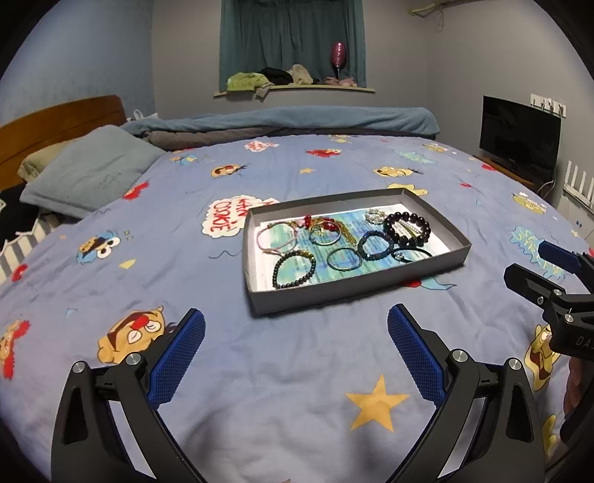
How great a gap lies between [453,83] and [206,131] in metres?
2.185

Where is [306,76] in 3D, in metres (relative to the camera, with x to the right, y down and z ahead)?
(0.106, -1.804, 1.958)

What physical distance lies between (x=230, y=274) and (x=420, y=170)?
2.024 feet

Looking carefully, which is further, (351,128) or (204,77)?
(204,77)

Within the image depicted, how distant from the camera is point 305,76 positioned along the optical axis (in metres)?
1.949

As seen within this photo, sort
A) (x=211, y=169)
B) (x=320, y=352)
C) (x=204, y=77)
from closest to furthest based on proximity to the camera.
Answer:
1. (x=320, y=352)
2. (x=211, y=169)
3. (x=204, y=77)

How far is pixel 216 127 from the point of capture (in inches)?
39.82

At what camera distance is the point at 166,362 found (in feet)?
0.215

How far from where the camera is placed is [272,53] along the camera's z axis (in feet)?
6.564

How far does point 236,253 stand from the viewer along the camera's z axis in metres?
0.323

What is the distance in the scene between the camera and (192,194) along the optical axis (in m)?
0.520

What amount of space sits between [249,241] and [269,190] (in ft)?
0.717

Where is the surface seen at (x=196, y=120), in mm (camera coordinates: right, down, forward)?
(-543, -673, 1017)

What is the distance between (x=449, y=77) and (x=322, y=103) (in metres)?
1.384

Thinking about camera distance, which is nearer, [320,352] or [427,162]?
[320,352]

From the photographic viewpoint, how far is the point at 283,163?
68.5cm

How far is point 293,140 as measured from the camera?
0.957 meters
